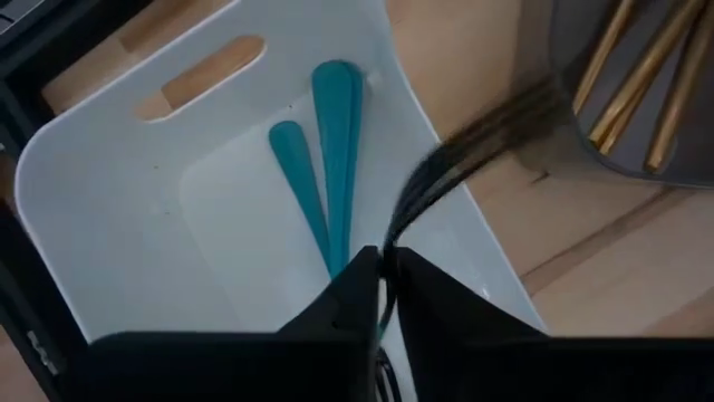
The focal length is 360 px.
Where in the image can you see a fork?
(469, 151)

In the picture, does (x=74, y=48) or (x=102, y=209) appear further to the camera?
(x=74, y=48)

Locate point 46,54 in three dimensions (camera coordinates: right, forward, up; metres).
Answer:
(-0.166, 0.190, 0.080)

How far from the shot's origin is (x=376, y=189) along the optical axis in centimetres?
18.7

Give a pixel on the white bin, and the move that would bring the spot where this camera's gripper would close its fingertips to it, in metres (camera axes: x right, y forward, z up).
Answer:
(100, 223), offset (-0.113, 0.032, 0.011)

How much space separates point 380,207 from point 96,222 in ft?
0.40

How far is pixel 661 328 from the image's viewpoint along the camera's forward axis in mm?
180

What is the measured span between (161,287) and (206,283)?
34 millimetres

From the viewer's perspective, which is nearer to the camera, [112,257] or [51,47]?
[112,257]

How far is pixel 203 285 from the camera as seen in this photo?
0.623 ft

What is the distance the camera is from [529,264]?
18.5 cm

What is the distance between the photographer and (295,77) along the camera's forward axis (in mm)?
173

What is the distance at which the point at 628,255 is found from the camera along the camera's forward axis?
7.14 inches

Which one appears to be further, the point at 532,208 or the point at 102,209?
the point at 532,208

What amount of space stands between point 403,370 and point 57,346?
0.19 metres

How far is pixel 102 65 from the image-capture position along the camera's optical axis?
0.660 ft

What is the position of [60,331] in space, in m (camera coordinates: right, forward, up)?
(-0.163, 0.195, -0.069)

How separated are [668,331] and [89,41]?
0.34m

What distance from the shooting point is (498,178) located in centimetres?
18.6
